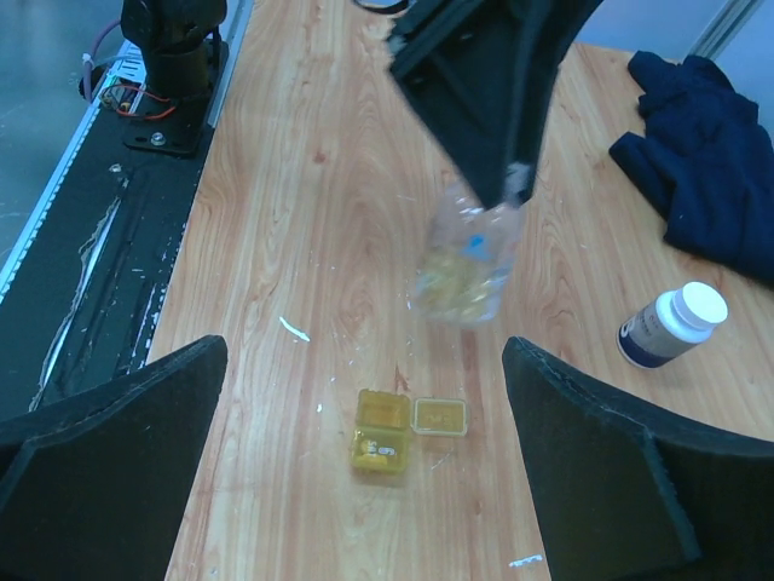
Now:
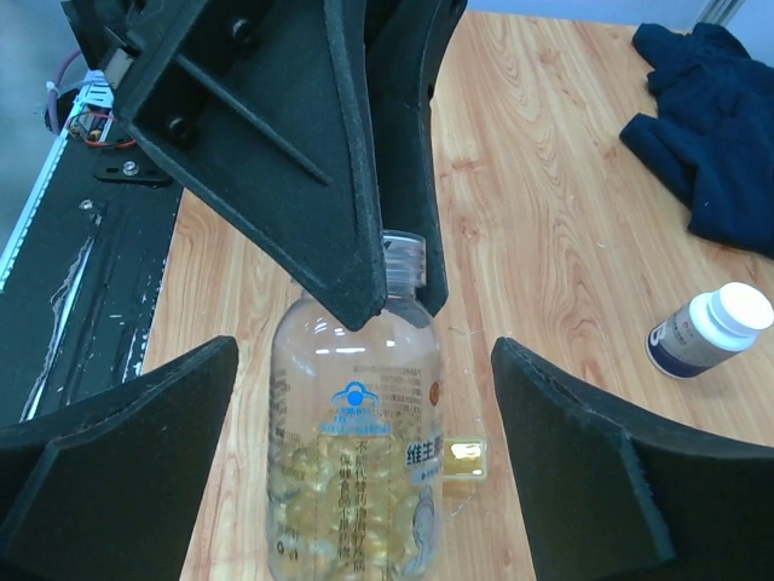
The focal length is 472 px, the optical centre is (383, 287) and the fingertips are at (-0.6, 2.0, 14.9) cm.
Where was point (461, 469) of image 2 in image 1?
[442, 427]
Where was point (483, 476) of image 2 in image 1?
[460, 435]
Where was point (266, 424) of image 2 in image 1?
[270, 375]
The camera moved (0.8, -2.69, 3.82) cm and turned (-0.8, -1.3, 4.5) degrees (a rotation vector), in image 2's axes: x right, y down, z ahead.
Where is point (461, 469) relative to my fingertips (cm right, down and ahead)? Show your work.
In image 1: (442, 427)
Lens distortion: small
Without the rotation = (442, 427) rotated by (0.8, 1.3, -4.5) degrees = (463, 415)
Shift in y = 415 - 469 = -54 px
Pixels from centre = 415 - 287 = 128 px
Depth = (focal length · move down - pixels from centre · move ahead) / shift = (472 · (-2.69) - 128 · 3.82) / (-54) = (-1269.68 - 488.96) / (-54) = -1758.64 / (-54) = 32.6 cm
Right of the camera = (x - centre x) · depth / focal length = (461 - 383) · 32.6 / 472 = 5.4 cm
Down from the camera = (y - centre y) · depth / focal length = (469 - 287) · 32.6 / 472 = 12.6 cm
Offset = (right, down, depth) - fingertips = (5.4, 12.6, 32.6) - (-0.6, 2.0, 14.9) = (6.0, 10.6, 17.7) cm
Between the fingers? no
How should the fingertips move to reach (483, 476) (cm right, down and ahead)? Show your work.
In image 1: (460, 435)
Lens distortion: small
Without the rotation = (460, 435) rotated by (0.8, 1.3, -4.5) degrees = (482, 422)
Shift in y = 422 - 476 = -54 px
Pixels from centre = 422 - 287 = 135 px
Depth = (focal length · move down - pixels from centre · move ahead) / shift = (472 · (-2.69) - 135 · 3.82) / (-54) = (-1269.68 - 515.7) / (-54) = -1785.38 / (-54) = 33.1 cm
Right of the camera = (x - centre x) · depth / focal length = (483 - 383) · 33.1 / 472 = 7.0 cm
Down from the camera = (y - centre y) · depth / focal length = (476 - 287) · 33.1 / 472 = 13.3 cm
Offset = (right, down, depth) - fingertips = (7.0, 13.3, 33.1) - (-0.6, 2.0, 14.9) = (7.6, 11.3, 18.2) cm
Between the fingers? no
